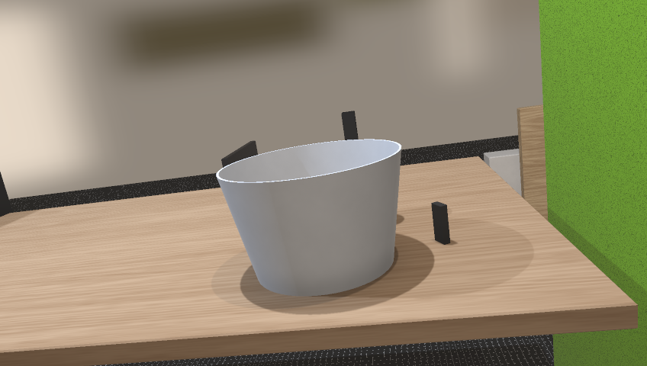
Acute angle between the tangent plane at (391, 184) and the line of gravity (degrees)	10
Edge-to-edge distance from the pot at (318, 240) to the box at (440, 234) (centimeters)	5.9
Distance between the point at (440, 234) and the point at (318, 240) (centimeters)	22.4
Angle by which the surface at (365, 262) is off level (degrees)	80
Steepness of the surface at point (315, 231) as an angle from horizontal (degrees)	80
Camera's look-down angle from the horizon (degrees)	13
